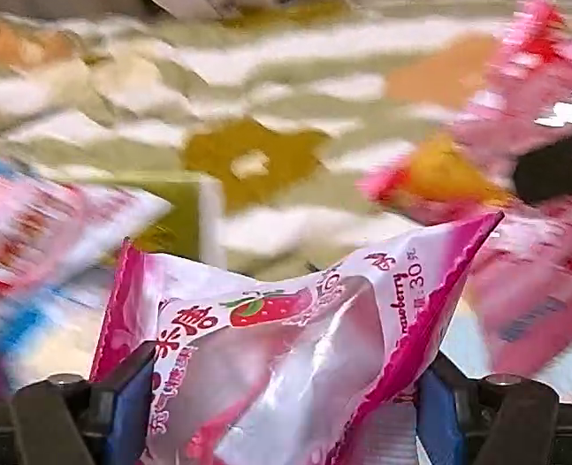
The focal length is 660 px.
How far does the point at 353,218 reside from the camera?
80.0 centimetres

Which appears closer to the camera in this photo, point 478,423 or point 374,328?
point 478,423

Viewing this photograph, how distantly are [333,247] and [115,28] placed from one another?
827mm

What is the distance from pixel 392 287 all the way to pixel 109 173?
85.6 centimetres

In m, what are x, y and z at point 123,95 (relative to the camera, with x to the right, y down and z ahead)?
(-0.273, -0.229, 1.070)

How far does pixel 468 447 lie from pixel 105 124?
39.40 inches

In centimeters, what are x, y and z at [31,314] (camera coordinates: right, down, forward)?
(-10.9, 3.6, 26.9)

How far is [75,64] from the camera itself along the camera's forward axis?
3.649 feet

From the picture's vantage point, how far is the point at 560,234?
208 mm

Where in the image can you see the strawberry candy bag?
[291, 369]

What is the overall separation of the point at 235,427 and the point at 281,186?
0.742m

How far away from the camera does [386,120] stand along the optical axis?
37.20 inches

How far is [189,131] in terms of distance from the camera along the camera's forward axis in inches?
39.57

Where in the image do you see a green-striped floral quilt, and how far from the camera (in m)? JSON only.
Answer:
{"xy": [141, 113], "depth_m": 1.052}

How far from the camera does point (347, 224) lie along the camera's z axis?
0.792m

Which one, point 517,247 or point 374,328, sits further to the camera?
point 517,247

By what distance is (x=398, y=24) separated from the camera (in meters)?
1.132

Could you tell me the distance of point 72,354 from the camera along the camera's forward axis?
254mm
